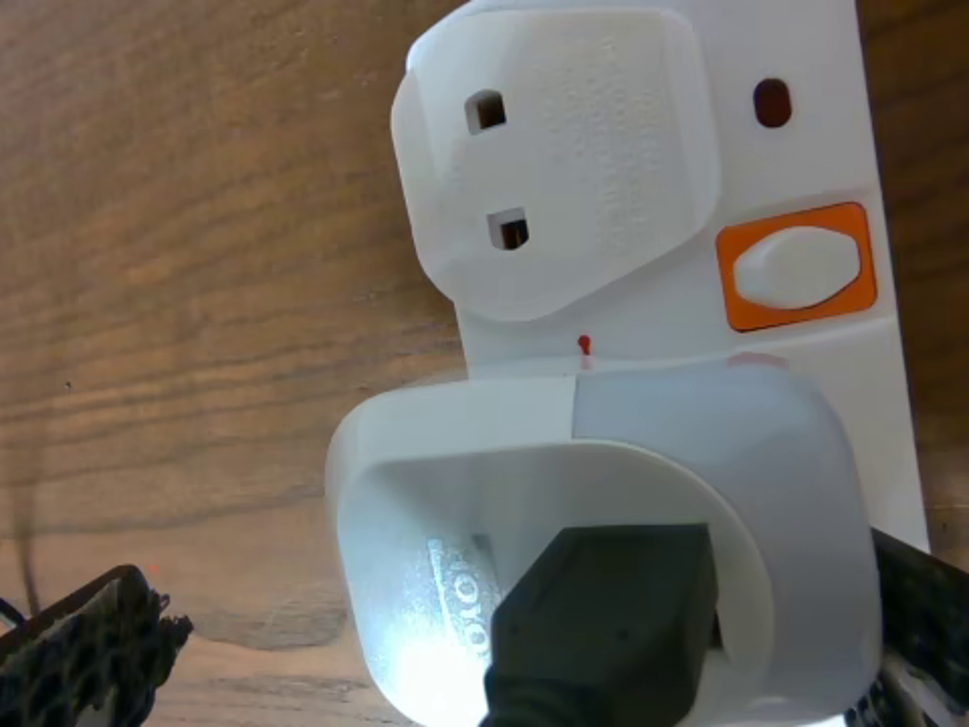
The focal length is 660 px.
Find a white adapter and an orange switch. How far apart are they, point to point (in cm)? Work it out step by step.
White adapter: at (634, 144), depth ≈ 9.2 cm
Orange switch: at (836, 221), depth ≈ 9.1 cm
Difference across the image ≈ 3.0 cm
Depth difference = 9.2 − 9.1 = 0.1 cm
Distance = √(difference across the image² + depth difference²) = √(3.0² + 0.1²) = 3.0 cm
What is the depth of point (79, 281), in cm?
17.7
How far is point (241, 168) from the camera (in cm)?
15.2
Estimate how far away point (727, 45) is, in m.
0.089
